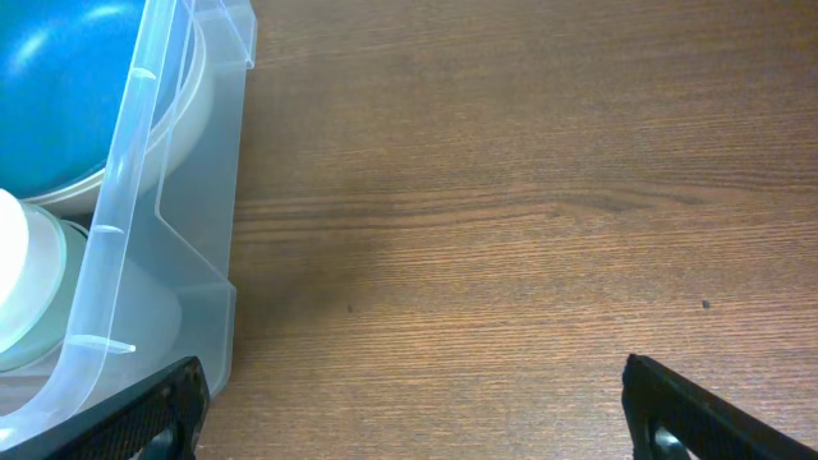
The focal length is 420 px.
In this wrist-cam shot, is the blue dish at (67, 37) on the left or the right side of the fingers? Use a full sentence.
From the hand's current position, the blue dish is to the left.
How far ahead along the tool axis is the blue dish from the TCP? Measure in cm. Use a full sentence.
The gripper's remaining advance to be level with the blue dish is 30.2 centimeters.
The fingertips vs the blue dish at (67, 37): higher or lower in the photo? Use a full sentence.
The fingertips are lower in the photo.
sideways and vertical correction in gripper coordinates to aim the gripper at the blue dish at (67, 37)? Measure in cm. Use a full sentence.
The sideways and vertical offset from the gripper's axis to the blue dish at (67, 37) is 28.3 centimeters left and 7.4 centimeters up.
